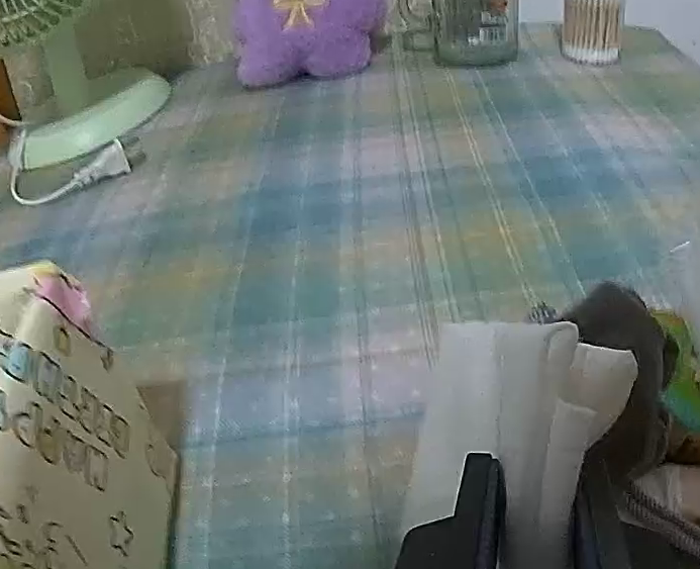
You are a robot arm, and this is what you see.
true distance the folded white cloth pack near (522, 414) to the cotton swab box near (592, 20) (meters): 0.477
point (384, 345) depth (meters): 0.262
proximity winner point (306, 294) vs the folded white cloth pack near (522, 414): folded white cloth pack near (522, 414)
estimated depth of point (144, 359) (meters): 0.282
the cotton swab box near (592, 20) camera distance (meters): 0.474
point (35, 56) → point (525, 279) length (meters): 0.611
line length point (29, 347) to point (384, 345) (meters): 0.153
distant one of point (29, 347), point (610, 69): point (610, 69)
